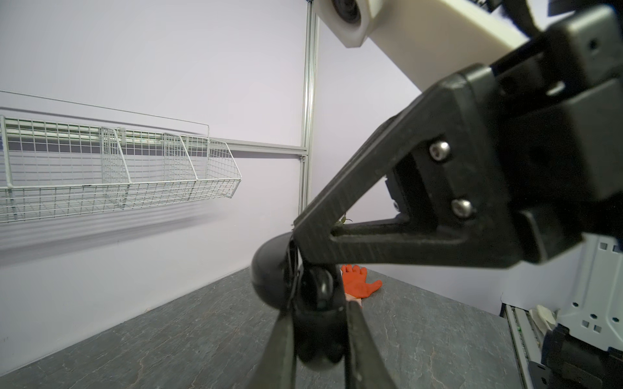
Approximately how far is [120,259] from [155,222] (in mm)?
98

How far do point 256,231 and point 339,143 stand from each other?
18.07 inches

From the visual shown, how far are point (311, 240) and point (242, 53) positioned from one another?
29.08 inches

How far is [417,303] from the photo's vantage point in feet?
1.985

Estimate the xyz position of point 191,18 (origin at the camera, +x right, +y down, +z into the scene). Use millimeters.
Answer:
(-305, -399, 538)

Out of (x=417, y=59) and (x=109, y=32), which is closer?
(x=417, y=59)

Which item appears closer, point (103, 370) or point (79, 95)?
point (103, 370)

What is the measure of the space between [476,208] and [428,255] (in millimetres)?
23

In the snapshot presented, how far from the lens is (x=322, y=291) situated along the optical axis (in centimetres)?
7.9

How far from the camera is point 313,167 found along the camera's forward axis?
0.976m

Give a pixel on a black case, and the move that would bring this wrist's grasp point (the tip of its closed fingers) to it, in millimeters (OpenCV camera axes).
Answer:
(313, 333), offset (0, -6, -20)

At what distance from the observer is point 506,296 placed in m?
0.631

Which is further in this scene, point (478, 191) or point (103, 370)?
point (103, 370)

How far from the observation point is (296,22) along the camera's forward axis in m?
0.836

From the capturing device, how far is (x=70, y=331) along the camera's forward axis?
436 millimetres

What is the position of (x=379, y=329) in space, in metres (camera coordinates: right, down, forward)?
(0.146, 0.296, 0.504)

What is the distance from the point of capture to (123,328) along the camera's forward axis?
463mm

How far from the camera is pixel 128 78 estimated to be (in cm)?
45.3
